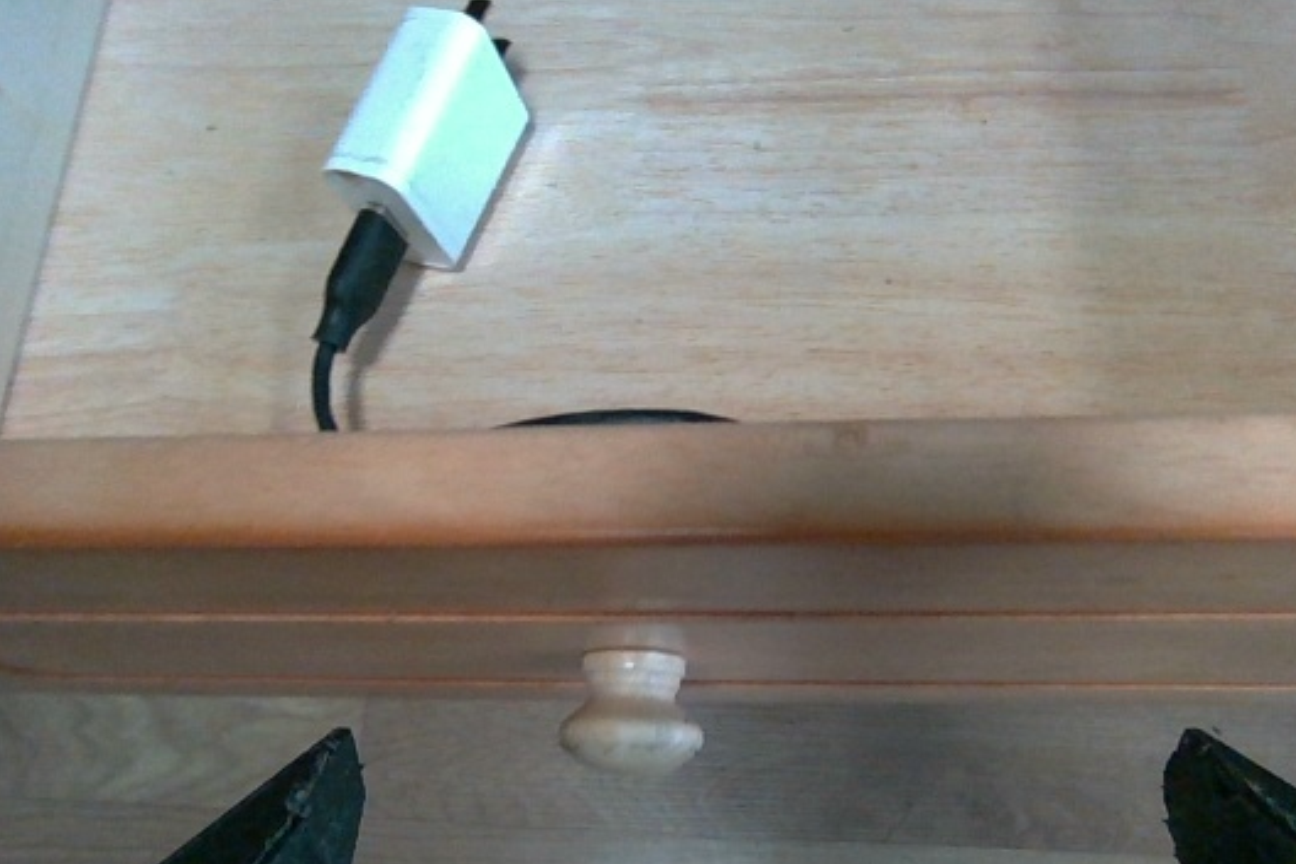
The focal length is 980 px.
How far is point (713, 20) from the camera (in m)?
0.252
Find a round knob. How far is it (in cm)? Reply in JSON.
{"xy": [632, 708], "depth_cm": 16.0}
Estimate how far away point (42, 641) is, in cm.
17.7
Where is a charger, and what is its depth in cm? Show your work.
Pixel: (430, 133)
Opposite edges: (309, 383), (485, 31)
Apparent span = √((485 - 309)² + (383 - 31)²) = 394 px
Real span ≈ 8.9 cm
Depth = focal length · real span / apparent span = 980 · 8.9 / 394 = 22.1 cm
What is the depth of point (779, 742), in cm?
48.1
